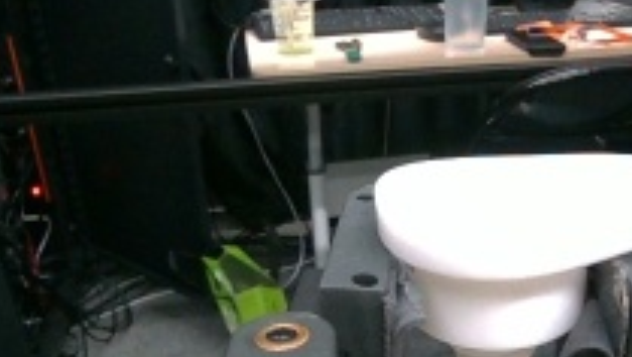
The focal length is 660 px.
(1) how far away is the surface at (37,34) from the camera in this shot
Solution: About 67.7 inches.
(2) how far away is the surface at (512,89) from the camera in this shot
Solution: About 39.8 inches.
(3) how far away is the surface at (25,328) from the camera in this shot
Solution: About 57.0 inches.
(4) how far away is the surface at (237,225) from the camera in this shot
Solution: About 85.3 inches.
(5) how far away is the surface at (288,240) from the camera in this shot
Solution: About 83.1 inches.
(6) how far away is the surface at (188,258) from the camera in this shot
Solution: About 62.5 inches.
